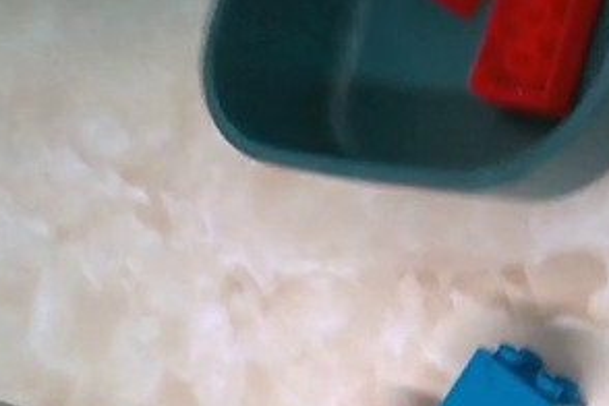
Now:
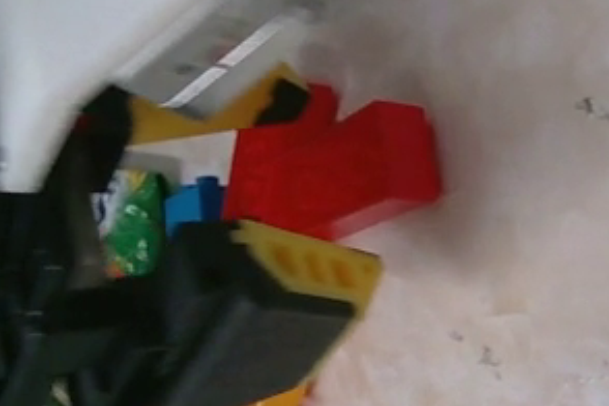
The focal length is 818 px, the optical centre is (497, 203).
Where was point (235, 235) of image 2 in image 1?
moved
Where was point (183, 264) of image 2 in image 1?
moved
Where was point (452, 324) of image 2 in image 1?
out of view
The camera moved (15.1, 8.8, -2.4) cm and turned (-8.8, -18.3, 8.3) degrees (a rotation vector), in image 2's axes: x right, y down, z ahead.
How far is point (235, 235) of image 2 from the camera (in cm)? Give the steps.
Same point in image 1: it moved, so can't triangulate
Estimated depth ≈ 19.1 cm
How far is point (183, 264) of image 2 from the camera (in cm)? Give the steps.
Same point in image 1: it moved, so can't triangulate
Estimated depth ≈ 17.9 cm
